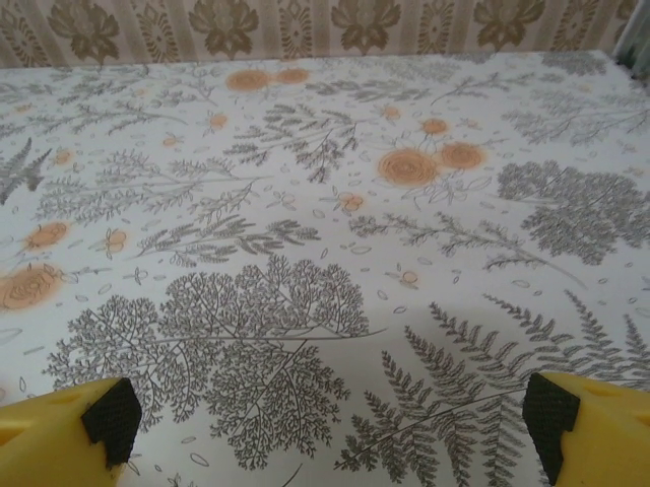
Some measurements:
Pixel (x=76, y=205): less than 200 mm from camera? (Y/N) Answer: N
Pixel (x=60, y=407): less than 40 mm from camera? (Y/N) Answer: N
Pixel (x=564, y=109): less than 500 mm from camera? (Y/N) Answer: Y
Pixel (x=407, y=276): less than 97 mm from camera? (Y/N) Answer: N
Pixel (x=599, y=48): less than 600 mm from camera? (Y/N) Answer: Y
Pixel (x=230, y=97): less than 250 mm from camera? (Y/N) Answer: N
